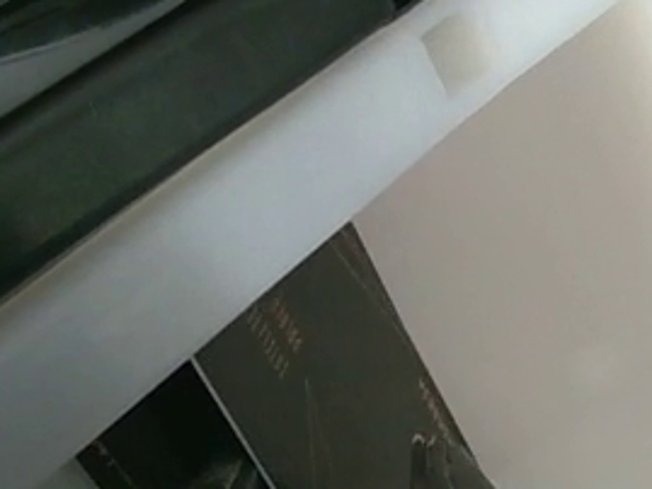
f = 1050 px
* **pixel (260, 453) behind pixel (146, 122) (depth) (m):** 0.086
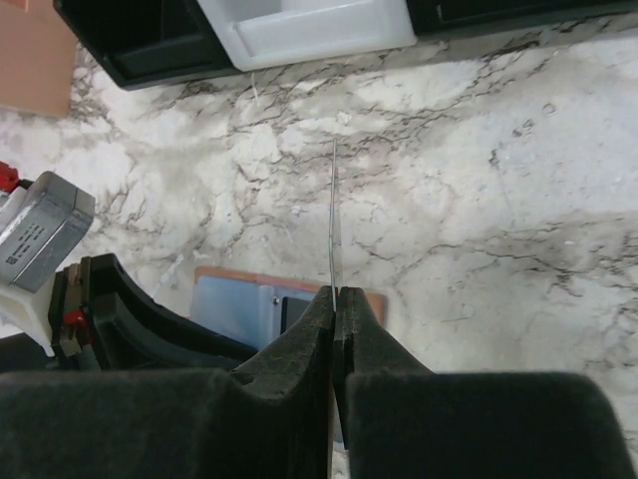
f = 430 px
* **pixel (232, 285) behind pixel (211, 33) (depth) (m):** 0.050
